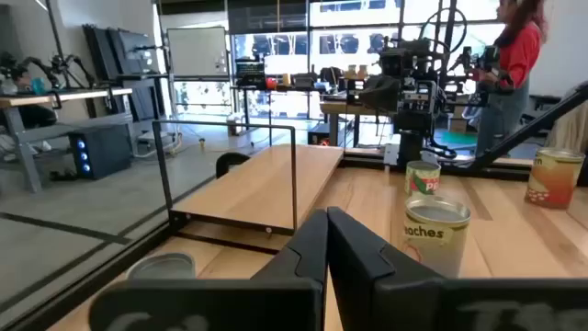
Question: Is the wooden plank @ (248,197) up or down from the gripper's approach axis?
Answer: down

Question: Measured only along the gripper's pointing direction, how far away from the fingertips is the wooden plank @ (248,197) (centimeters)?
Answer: 34.8 cm

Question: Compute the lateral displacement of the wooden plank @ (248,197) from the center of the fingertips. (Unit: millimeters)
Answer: left by 91 mm

